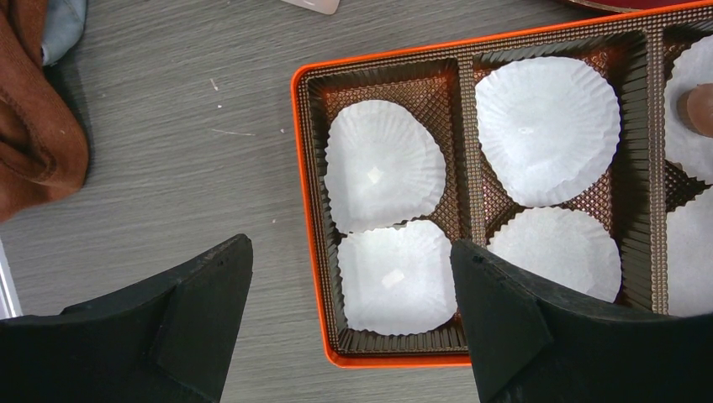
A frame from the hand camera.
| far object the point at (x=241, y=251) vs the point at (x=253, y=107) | the point at (x=253, y=107) |
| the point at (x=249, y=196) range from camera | 30cm |
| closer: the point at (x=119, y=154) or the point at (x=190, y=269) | the point at (x=190, y=269) |
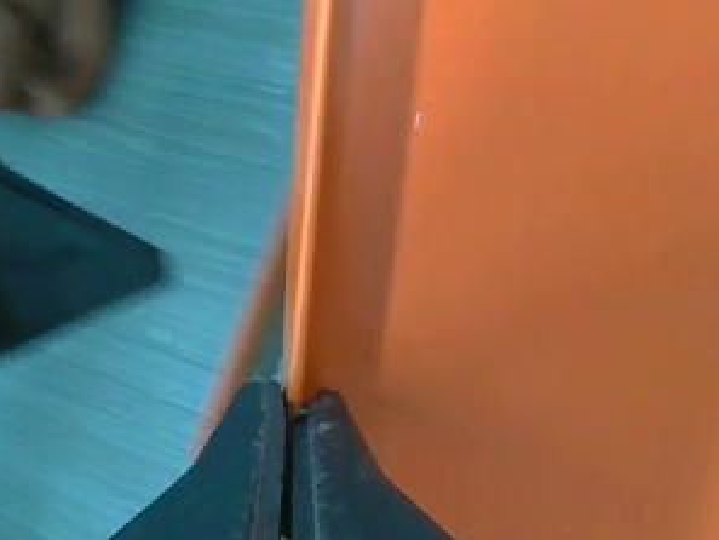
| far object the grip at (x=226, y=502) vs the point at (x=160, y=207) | the point at (x=160, y=207) |
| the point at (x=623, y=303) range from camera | 17cm |
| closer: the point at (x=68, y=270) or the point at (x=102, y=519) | the point at (x=68, y=270) |
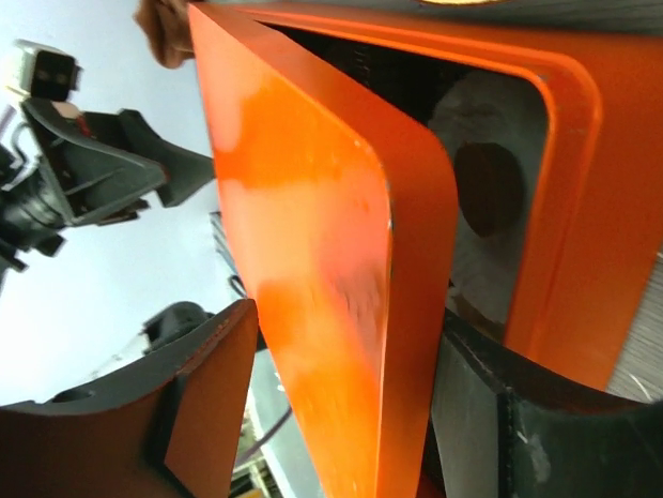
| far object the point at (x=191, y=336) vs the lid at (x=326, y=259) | the lid at (x=326, y=259) |
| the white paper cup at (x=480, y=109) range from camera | 18cm |
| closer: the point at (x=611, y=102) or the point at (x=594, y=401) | the point at (x=594, y=401) |
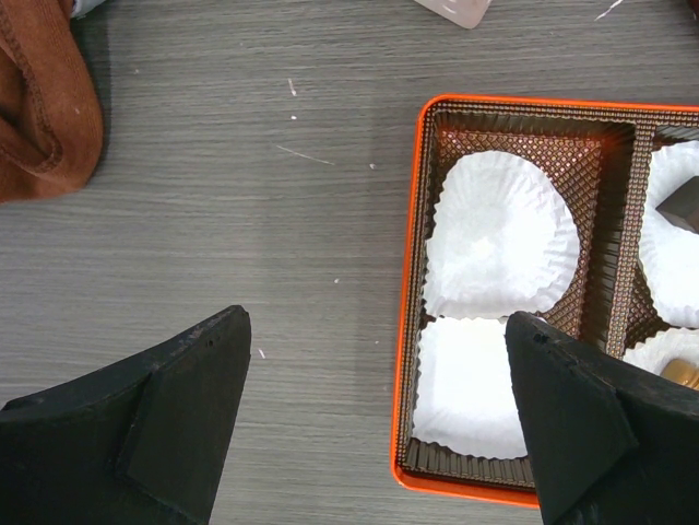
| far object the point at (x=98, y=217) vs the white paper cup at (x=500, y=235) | the point at (x=98, y=217) |
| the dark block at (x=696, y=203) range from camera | 22cm |
